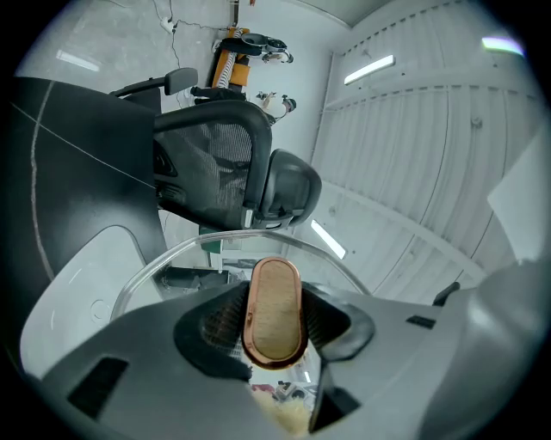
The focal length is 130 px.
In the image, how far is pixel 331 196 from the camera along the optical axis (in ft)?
9.133

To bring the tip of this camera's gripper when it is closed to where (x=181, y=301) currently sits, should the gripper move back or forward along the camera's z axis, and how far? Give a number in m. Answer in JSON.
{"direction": "back", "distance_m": 0.053}

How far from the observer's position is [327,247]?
282.7 cm

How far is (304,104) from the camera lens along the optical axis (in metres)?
2.699

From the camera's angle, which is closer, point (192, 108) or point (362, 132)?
point (192, 108)

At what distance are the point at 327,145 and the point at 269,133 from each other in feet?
11.528

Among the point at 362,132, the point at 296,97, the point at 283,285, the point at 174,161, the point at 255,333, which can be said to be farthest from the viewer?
the point at 296,97

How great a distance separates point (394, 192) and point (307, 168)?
1.949 meters

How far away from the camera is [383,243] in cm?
156.0

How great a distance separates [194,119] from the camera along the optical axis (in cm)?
19.0

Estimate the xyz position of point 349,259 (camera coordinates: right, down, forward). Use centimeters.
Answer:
(138.4, 77.7, 214.6)

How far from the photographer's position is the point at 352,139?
7.191 ft

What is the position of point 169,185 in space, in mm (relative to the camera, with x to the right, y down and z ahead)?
(-380, -115, 383)

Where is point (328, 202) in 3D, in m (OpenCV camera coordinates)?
(1.241, -0.348, 2.883)

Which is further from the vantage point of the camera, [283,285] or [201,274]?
[201,274]

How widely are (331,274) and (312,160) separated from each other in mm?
2948

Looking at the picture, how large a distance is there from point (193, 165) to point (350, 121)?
327.0cm

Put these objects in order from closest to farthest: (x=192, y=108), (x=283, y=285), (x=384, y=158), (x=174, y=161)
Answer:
(x=283, y=285) → (x=192, y=108) → (x=174, y=161) → (x=384, y=158)

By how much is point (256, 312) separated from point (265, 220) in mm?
269

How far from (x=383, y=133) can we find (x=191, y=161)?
263.1 cm

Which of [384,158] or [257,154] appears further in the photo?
[384,158]

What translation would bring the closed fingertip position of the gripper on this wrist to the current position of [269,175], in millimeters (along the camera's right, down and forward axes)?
(-22, -149, 178)

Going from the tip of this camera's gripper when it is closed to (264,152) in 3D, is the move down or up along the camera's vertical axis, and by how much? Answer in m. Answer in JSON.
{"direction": "up", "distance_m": 0.181}

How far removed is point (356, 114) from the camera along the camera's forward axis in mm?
2002

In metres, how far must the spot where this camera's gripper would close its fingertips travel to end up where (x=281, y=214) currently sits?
0.272

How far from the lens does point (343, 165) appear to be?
245.1 centimetres

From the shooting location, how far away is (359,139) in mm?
2024
